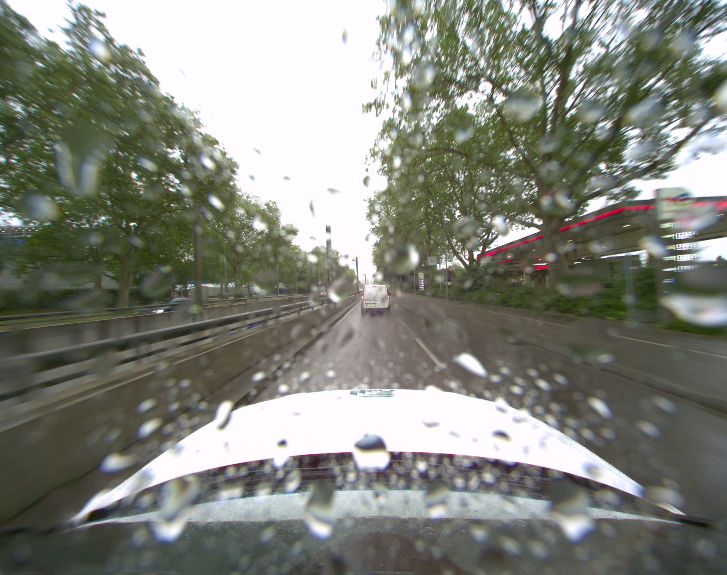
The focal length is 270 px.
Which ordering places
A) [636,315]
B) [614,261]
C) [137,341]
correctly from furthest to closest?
[614,261], [137,341], [636,315]

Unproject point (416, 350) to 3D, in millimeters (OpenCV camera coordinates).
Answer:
(1193, 1587, 6747)

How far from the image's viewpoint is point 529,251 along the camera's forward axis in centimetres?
3067

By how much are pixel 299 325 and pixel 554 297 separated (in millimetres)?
11780

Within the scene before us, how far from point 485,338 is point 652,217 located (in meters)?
6.85

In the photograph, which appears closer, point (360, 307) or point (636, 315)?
point (636, 315)

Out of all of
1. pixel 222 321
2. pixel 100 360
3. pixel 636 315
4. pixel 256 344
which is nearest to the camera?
pixel 256 344

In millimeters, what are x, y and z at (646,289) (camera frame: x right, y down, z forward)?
(10776, 117, 10541)

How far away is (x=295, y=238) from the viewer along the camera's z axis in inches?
1874

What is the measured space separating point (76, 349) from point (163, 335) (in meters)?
3.84

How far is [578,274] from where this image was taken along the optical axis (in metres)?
27.5

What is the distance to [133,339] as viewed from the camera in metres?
11.4

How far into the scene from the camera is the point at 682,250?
8634 mm

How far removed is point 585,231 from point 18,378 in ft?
97.2

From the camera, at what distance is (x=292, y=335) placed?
7.41 metres

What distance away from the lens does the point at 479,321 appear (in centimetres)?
1115

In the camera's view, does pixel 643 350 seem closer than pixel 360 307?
Yes

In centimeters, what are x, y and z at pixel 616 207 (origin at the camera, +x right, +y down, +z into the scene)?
(1427, -443, 1569)

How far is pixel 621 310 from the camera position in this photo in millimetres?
9890

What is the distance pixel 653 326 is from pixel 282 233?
4489 cm

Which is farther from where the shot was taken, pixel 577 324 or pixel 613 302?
pixel 613 302

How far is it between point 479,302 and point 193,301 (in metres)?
19.5

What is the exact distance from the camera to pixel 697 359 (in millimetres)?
4787
